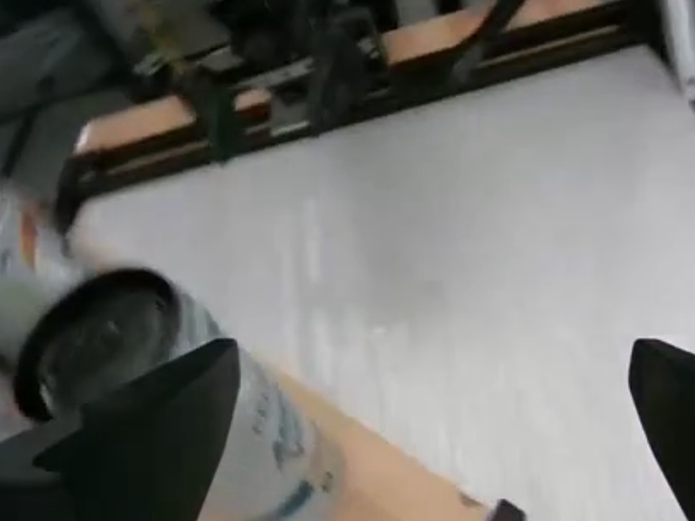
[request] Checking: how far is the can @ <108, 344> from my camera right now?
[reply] I'd say 16.5 cm.
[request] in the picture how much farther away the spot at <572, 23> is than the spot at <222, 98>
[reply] I'd say 18.2 cm.
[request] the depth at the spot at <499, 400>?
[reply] Approximately 43.1 cm.
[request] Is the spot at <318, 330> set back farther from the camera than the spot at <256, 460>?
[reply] yes
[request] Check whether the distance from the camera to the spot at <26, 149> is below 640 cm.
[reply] yes
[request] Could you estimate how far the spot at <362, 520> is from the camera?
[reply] Its depth is about 26.6 cm.
